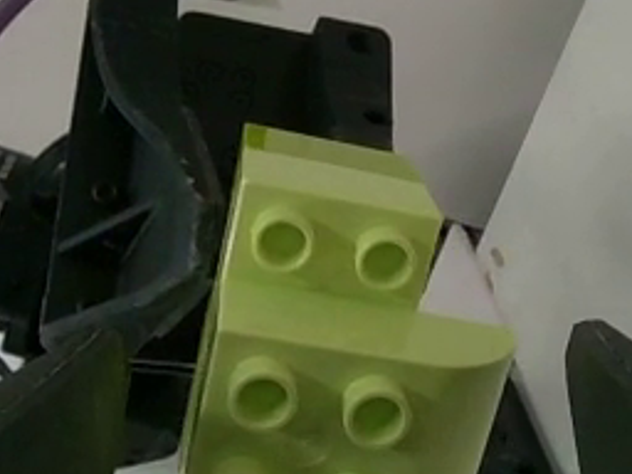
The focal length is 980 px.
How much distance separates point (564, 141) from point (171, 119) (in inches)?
17.08

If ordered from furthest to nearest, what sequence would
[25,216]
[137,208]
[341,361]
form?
[25,216]
[137,208]
[341,361]

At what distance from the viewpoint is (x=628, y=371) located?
0.12 metres

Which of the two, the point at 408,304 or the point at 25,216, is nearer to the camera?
the point at 408,304

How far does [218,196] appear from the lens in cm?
18.8

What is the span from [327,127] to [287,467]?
0.419 feet

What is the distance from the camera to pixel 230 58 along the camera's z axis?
27.8 centimetres

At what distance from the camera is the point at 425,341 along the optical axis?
0.466ft

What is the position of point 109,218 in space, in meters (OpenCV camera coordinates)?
(-0.051, -0.005, 0.247)

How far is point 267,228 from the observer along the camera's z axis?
14.5 centimetres

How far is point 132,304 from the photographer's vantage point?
0.677 feet

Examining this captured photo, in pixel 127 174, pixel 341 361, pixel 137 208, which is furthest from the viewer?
pixel 127 174

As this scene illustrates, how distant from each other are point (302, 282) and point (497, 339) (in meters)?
0.03

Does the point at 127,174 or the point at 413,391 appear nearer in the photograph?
the point at 413,391

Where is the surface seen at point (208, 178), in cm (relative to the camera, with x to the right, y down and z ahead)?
(-2.1, -1.1, 19.4)

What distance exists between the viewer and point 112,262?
0.796 feet

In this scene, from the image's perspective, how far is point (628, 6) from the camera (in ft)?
1.88

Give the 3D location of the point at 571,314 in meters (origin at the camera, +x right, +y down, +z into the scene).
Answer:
(0.141, 0.043, 0.532)

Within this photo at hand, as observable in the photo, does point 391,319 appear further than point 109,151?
No

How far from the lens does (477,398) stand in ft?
0.47

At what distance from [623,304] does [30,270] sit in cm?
29.3

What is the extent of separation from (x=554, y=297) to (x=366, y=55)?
1.056ft

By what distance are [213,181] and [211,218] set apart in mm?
13
